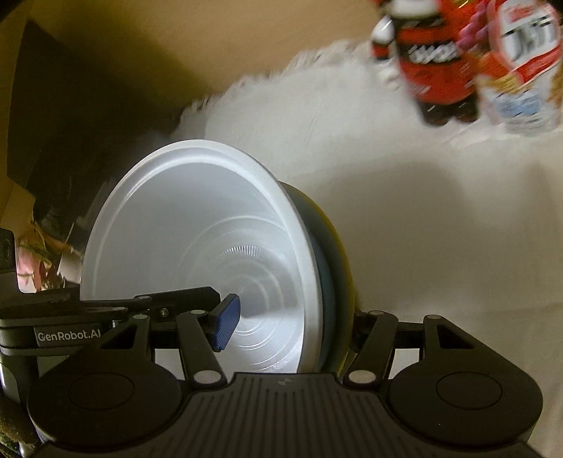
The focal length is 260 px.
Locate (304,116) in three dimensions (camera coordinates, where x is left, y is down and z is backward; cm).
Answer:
(-2.9, -18.1, -36.4)

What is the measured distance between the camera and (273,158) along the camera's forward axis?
1.317 ft

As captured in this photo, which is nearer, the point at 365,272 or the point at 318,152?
the point at 365,272

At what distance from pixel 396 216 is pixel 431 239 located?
0.050 m

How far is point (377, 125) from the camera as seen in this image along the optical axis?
326 mm

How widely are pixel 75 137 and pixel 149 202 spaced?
1.530 feet

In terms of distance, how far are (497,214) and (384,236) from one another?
13.6 centimetres

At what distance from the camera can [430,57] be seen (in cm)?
18.7

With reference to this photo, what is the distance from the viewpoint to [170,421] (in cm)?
3.8

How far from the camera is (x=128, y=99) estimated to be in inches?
14.78

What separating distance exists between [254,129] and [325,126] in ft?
0.393

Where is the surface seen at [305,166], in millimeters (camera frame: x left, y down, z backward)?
(-30, -104, -375)

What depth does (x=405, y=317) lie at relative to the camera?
234 millimetres

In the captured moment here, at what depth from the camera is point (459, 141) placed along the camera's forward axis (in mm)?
258

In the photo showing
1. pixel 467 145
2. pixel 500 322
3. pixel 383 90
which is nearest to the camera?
pixel 500 322

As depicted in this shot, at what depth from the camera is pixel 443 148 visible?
0.268 meters

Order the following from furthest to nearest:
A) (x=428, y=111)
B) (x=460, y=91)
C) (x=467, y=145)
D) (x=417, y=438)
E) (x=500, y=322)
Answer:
(x=428, y=111) → (x=467, y=145) → (x=460, y=91) → (x=500, y=322) → (x=417, y=438)

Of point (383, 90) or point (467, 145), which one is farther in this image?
point (383, 90)

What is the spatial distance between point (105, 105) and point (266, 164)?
0.315 m

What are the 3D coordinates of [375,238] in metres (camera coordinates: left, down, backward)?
(-0.103, 0.002, -0.285)

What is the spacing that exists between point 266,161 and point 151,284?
0.306m

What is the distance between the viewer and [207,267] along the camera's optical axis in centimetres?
15.7

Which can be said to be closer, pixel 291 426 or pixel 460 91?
pixel 291 426
